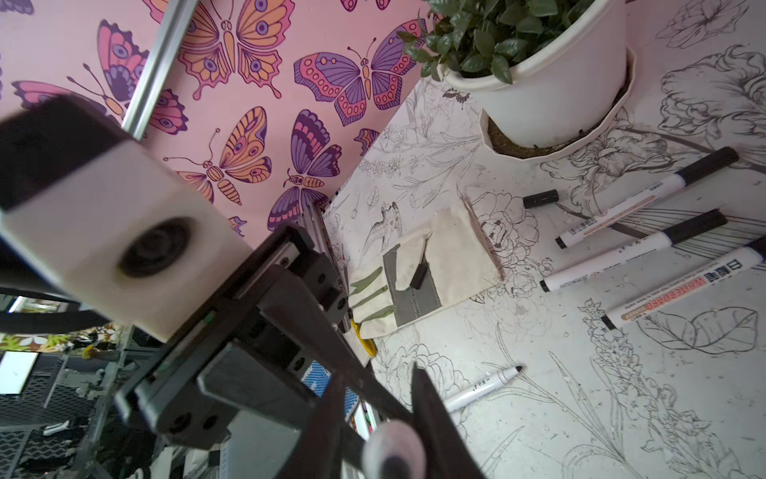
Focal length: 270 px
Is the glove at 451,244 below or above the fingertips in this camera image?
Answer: above
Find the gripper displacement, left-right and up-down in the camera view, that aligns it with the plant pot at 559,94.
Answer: right by 180 millimetres / up by 82 millimetres
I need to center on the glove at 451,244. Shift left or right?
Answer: right
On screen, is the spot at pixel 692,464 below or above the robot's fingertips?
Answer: below
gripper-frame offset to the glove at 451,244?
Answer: right by 110 millimetres / down by 96 millimetres / forward by 268 millimetres
